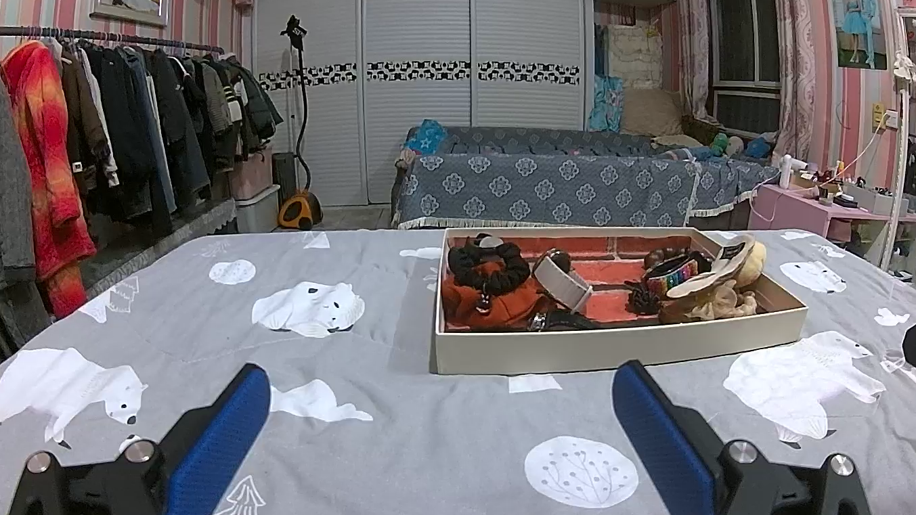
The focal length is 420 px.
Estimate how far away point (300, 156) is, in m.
3.311
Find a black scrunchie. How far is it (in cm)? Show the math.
Location: (466, 257)
Edges: (450, 270), (529, 268)
Size in the image = sqrt((529 - 450)^2 + (270 - 268)^2) = 79 px
True size: about 6.6 cm
Distance from the camera = focal length * true size / size in the image = 420 * 6.6 / 79 = 35.1 cm
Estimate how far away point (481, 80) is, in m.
3.339
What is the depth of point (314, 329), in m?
0.333
